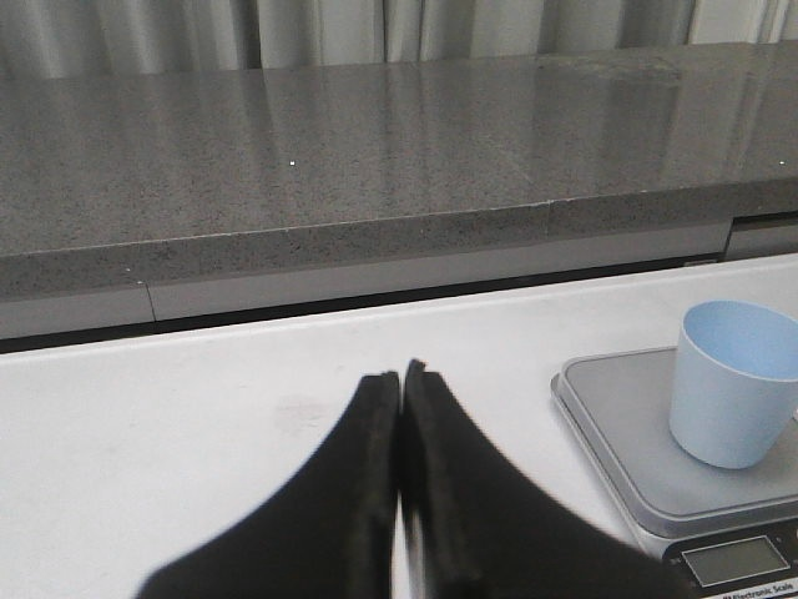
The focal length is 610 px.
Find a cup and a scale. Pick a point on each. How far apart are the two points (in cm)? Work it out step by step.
Cup: at (736, 377), depth ≈ 33.4 cm
Scale: at (721, 524), depth ≈ 35.6 cm
Gap in the image plane ≈ 8.9 cm
Depth gap = 35.6 - 33.4 = 2.2 cm
Distance = √(gap in the image plane² + depth gap²) = √(8.9² + 2.2²) = 9.2 cm
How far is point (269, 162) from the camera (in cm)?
66.7
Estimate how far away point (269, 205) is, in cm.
57.2
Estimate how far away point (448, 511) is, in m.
0.073
